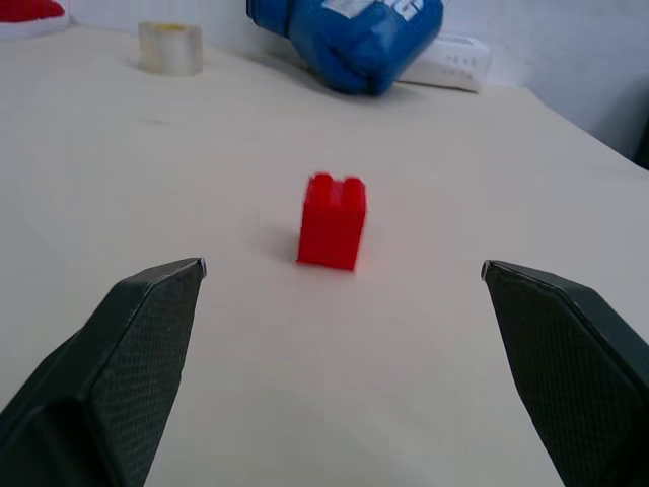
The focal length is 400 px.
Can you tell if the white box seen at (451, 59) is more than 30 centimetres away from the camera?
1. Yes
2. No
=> 1
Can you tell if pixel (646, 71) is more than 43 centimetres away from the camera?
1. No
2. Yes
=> 2
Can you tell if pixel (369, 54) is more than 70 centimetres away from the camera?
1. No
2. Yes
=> 1
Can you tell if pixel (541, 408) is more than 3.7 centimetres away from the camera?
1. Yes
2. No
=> 1
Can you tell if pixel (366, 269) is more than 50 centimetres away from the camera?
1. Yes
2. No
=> 2
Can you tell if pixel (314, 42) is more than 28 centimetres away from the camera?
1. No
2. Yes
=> 2
